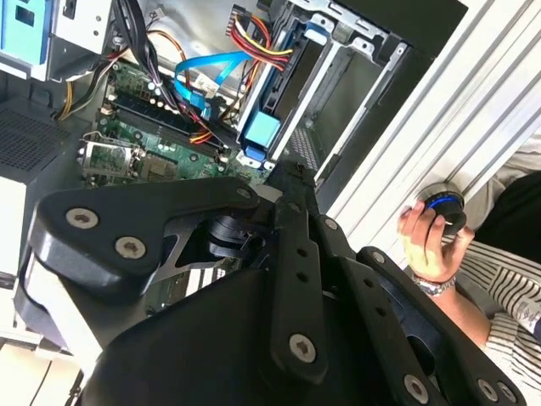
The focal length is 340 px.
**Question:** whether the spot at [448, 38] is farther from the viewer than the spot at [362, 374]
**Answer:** yep

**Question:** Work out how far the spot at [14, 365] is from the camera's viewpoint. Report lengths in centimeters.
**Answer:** 139.4 centimetres

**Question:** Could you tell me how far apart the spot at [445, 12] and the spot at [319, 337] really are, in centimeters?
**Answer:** 24.2 centimetres

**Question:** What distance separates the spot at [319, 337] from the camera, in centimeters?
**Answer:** 6.7 centimetres

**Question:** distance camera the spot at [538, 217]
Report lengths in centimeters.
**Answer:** 72.2 centimetres

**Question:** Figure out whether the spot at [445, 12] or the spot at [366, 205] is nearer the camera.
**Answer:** the spot at [445, 12]

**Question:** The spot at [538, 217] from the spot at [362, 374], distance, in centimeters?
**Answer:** 85.9 centimetres

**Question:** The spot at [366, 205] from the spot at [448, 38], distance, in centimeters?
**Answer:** 31.7 centimetres

